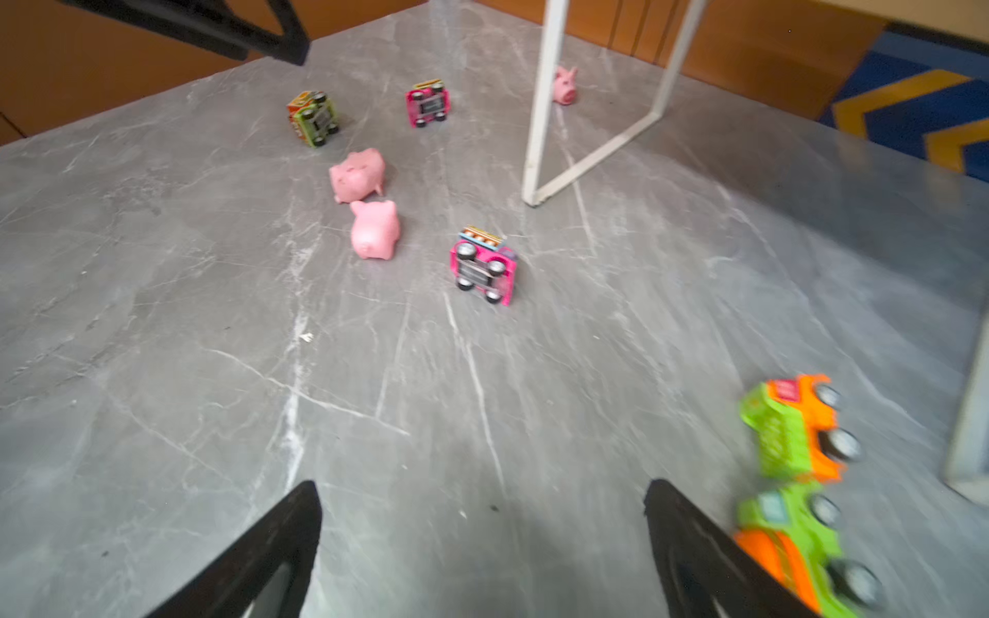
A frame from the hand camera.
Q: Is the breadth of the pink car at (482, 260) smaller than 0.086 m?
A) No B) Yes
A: B) Yes
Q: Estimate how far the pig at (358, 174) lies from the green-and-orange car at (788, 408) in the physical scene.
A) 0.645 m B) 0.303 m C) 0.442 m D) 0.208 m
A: B) 0.303 m
